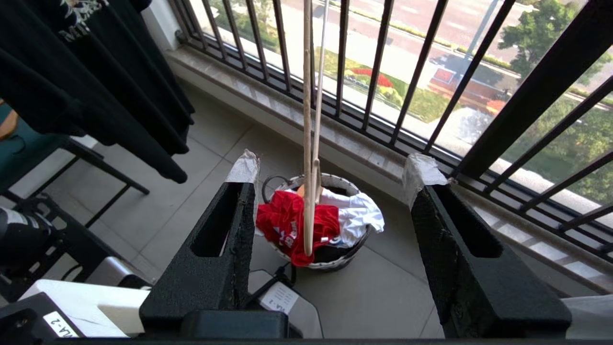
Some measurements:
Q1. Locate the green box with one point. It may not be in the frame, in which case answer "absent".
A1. absent

Q2. Give a pixel on the red T-shirt, and its distance along the optical axis in m. It may not be in the frame, in which case answer "absent".
A2. 287,225, 1.018 metres

Q3. Give the pixel coordinates of the round woven laundry basket. It may not be in the frame, in which case answer "absent".
A3. 331,258

